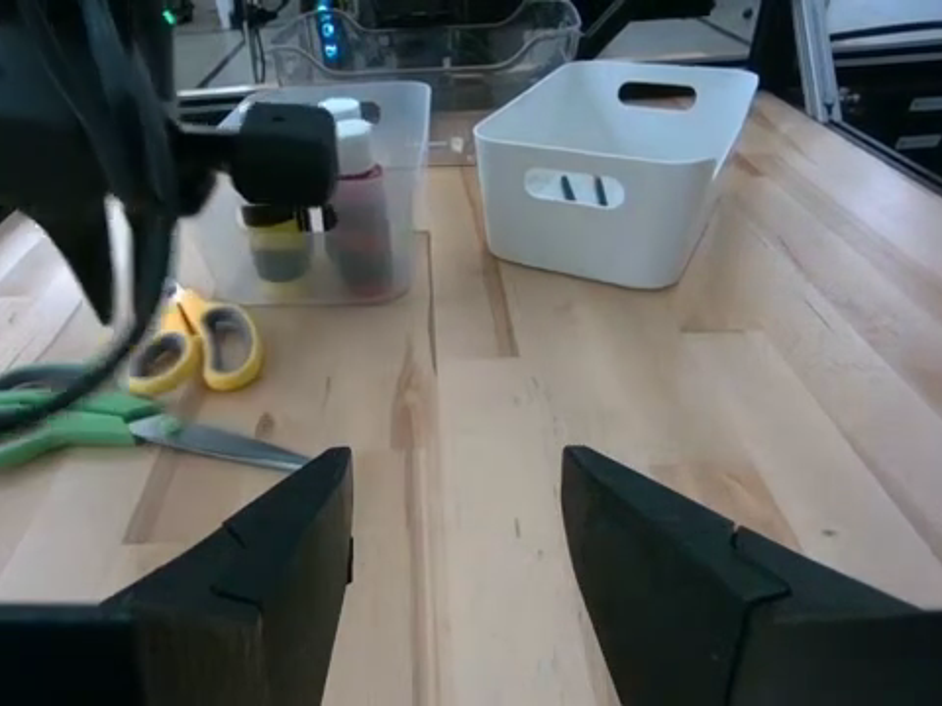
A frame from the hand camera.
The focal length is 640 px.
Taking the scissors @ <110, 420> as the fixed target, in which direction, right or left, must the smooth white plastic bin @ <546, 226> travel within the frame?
Left
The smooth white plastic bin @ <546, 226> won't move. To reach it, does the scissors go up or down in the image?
Up
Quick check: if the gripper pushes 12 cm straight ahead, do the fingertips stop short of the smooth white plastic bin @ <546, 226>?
Yep
